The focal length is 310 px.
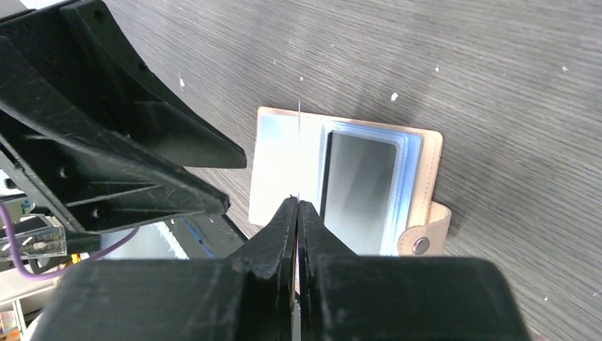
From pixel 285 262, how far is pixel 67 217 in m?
0.148

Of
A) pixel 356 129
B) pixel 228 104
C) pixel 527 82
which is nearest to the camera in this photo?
pixel 527 82

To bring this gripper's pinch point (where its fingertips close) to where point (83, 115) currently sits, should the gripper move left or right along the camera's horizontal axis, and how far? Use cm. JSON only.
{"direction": "left", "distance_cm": 9.6}

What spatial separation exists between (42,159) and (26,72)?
40mm

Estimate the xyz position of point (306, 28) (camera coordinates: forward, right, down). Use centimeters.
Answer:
(23.0, 0.3, -10.8)

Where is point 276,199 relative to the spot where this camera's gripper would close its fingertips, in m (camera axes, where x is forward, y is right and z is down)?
(0.114, -0.019, 0.007)

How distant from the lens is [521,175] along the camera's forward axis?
15.2 centimetres

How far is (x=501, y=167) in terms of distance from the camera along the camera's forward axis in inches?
6.19

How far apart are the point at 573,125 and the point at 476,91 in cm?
4.4

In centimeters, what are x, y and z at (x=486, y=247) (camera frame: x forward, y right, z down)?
(16.7, 10.1, 4.2)

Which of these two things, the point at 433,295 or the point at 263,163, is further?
the point at 263,163

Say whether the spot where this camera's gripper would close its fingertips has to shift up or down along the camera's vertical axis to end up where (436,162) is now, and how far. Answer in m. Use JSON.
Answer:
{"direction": "up", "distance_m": 0.022}

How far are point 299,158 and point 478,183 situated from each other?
4.93 inches

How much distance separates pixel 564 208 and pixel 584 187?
12 mm

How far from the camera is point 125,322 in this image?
0.030 m

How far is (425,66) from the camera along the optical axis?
176 millimetres

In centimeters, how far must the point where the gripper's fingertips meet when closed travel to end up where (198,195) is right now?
5.4

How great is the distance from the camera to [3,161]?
0.142m

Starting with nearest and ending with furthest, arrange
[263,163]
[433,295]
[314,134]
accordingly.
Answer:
[433,295]
[314,134]
[263,163]

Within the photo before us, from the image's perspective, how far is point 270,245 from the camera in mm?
88

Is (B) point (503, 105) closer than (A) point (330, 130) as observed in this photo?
Yes

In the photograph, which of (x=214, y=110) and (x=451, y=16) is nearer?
(x=451, y=16)

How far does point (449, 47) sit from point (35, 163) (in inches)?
8.41

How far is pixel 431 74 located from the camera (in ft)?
0.571

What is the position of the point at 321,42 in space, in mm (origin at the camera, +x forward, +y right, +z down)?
(223, 13, -94)

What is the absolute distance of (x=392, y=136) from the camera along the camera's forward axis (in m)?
0.186

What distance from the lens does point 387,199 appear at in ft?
0.631
